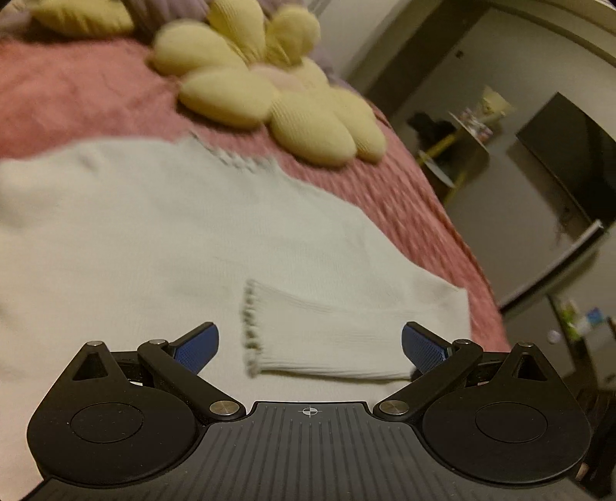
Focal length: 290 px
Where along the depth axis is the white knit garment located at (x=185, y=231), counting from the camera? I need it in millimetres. Its depth is about 226 millimetres.
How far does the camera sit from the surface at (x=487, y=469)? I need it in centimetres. The depth is 3.6 centimetres.
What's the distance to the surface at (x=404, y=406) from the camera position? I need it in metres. Estimated at 0.061 metres.
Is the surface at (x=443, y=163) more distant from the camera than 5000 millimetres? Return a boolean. False
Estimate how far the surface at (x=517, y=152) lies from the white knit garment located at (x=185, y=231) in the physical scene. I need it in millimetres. I'd say 2156 millimetres.
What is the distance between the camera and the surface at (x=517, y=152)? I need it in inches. Around 60.5 inches.
